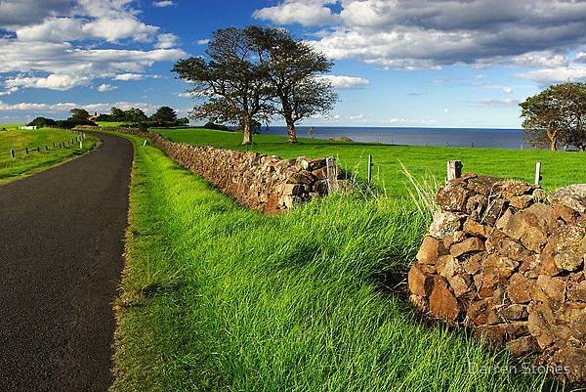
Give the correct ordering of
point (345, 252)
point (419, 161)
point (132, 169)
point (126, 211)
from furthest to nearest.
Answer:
point (419, 161) → point (132, 169) → point (126, 211) → point (345, 252)

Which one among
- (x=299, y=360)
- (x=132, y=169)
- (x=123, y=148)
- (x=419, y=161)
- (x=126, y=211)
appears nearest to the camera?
(x=299, y=360)

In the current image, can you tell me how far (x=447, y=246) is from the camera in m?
6.14

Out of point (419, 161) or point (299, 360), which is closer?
point (299, 360)

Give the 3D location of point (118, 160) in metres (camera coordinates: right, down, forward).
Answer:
(-13.09, -2.64, 36.06)

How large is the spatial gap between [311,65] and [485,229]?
5337 cm

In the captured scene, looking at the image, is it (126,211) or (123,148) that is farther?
(123,148)

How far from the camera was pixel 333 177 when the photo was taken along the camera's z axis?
1152cm

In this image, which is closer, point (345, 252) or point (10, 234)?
point (345, 252)

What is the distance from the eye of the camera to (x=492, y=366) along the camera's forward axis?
4.49 metres

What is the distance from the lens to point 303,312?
5371mm

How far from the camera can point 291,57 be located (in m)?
59.0

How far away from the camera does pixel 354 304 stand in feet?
18.6

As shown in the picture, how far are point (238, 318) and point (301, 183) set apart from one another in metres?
6.42

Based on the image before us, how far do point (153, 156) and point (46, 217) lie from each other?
2666cm

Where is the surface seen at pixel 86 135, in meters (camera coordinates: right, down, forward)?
(-34.09, -9.99, 79.25)

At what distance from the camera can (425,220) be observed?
815 cm

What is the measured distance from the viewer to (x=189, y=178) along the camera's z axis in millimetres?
19531

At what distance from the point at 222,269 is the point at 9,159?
38239mm

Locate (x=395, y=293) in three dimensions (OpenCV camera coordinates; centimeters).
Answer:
(141, 135, 664)

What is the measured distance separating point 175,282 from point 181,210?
5112 millimetres

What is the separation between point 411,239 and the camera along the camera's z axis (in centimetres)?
763

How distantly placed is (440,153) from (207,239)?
121 feet
